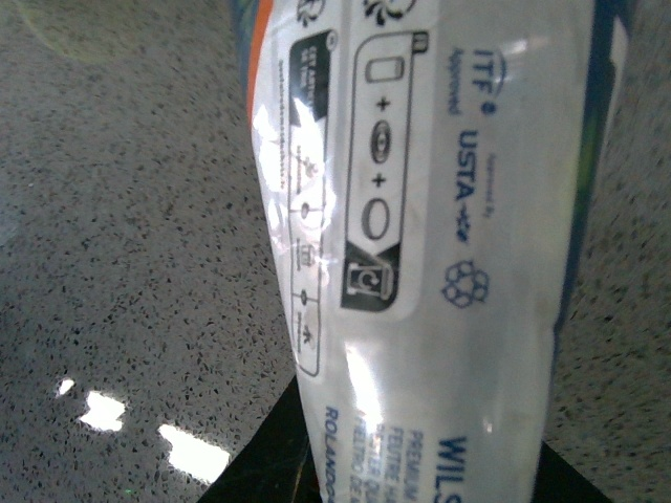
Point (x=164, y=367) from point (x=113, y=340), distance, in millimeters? approximately 29 mm
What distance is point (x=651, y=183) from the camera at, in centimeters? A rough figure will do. approximately 14 cm
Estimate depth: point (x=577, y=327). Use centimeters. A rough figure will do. approximately 14 cm
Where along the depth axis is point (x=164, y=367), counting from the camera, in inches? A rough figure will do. approximately 7 in
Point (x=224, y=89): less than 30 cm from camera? yep
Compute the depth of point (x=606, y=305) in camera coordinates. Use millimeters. approximately 136 mm
